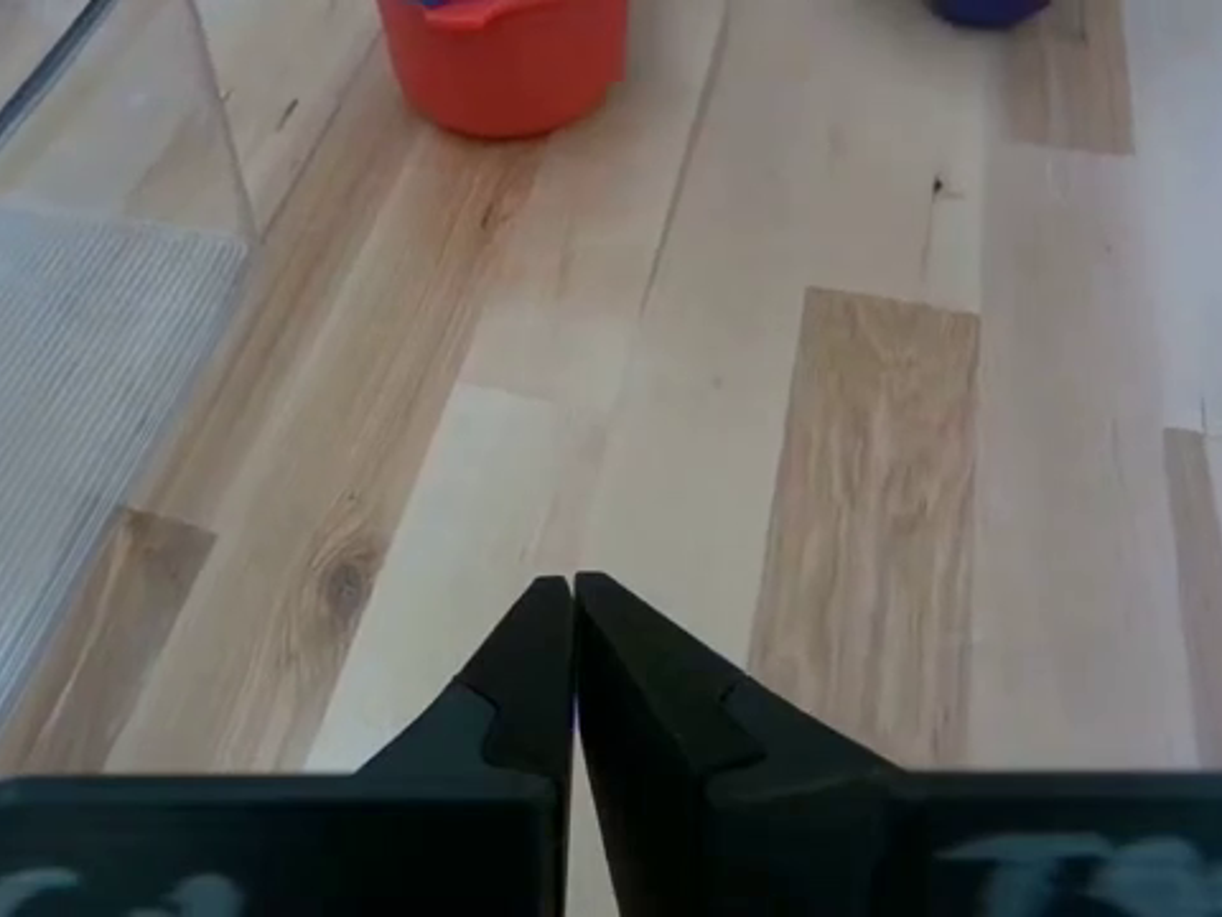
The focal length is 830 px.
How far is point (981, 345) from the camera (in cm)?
21.6
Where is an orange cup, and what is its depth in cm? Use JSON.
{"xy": [510, 64], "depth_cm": 23.6}
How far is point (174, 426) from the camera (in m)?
0.22
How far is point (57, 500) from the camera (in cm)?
21.3
